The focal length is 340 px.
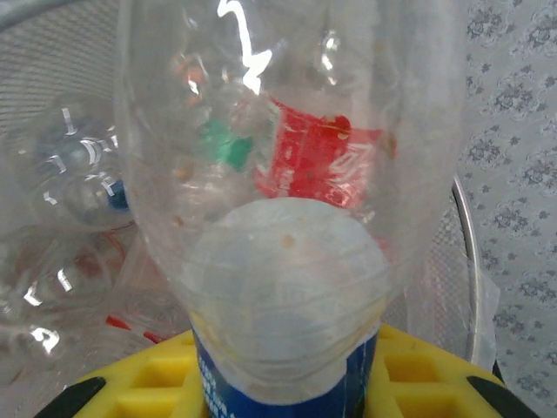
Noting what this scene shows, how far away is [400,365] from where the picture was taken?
0.218ft

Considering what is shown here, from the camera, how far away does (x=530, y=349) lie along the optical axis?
56.1 cm

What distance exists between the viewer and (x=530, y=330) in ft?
1.813

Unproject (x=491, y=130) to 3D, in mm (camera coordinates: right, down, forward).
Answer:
(325, -122, 517)

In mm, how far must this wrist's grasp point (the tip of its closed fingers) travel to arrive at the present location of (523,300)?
613

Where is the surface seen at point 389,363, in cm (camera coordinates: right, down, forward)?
(2.2, 3.0, 6.7)

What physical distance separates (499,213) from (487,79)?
0.685 feet

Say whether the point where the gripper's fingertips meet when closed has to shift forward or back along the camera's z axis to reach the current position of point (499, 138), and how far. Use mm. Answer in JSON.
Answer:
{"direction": "forward", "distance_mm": 418}

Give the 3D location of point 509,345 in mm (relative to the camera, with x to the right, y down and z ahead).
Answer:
(403, 238, 590)

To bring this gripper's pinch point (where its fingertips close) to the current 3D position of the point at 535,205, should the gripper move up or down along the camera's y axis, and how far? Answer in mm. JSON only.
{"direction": "up", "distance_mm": 41}

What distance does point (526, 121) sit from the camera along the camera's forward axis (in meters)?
0.475

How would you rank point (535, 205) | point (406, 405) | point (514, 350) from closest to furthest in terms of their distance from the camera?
point (406, 405)
point (535, 205)
point (514, 350)

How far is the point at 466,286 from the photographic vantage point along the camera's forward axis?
0.628 feet

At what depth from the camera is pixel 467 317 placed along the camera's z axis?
0.608 feet

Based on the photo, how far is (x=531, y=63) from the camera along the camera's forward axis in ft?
1.482

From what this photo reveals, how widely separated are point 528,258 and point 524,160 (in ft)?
0.504

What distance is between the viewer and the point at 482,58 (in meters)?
0.498

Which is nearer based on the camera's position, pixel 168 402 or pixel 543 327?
pixel 168 402

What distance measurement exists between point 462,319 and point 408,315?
32 mm

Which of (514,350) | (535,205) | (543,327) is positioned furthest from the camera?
(514,350)

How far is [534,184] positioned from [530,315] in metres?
0.220

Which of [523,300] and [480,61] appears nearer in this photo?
[480,61]

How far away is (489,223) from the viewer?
560 mm

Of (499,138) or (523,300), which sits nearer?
(499,138)

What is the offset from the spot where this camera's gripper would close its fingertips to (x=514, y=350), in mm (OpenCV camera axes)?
(408, 210, 492)

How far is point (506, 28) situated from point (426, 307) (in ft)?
1.519

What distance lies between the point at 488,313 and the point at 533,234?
416mm
